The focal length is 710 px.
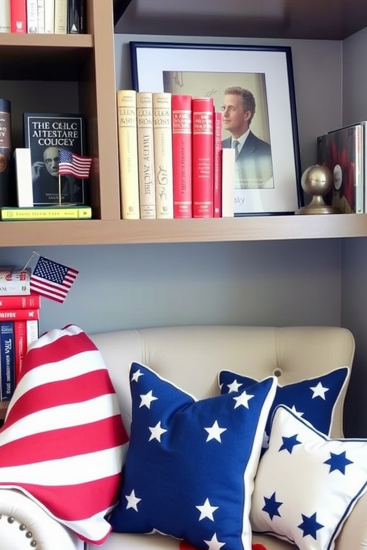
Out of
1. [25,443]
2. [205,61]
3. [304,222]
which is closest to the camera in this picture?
[25,443]

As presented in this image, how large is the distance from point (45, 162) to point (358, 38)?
0.95 metres

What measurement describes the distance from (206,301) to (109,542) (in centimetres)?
76

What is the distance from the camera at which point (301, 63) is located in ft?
6.75

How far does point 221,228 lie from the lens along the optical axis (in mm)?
1608

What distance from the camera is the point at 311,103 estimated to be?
2076 millimetres

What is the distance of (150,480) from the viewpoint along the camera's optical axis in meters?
1.51

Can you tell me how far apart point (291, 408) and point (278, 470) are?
0.69 ft

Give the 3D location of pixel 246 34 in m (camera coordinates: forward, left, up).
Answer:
(1.99, -0.17, 0.66)

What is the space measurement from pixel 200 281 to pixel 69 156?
59cm

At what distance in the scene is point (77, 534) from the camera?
55.2 inches

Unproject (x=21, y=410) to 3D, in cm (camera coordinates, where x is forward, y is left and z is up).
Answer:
(146, 34, -28)

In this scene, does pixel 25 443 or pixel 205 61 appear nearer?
pixel 25 443

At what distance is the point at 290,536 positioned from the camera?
4.78 ft

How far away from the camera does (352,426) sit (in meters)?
2.06

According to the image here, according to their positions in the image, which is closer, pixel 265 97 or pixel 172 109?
pixel 172 109

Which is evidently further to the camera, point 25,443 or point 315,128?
point 315,128

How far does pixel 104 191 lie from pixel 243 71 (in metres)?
0.65

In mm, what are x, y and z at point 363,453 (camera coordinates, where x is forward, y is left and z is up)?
(1447, -366, -363)

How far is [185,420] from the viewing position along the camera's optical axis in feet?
5.06

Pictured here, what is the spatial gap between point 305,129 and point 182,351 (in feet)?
2.45

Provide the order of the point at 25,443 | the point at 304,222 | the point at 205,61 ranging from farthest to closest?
the point at 205,61 → the point at 304,222 → the point at 25,443

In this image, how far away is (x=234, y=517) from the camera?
1.44m
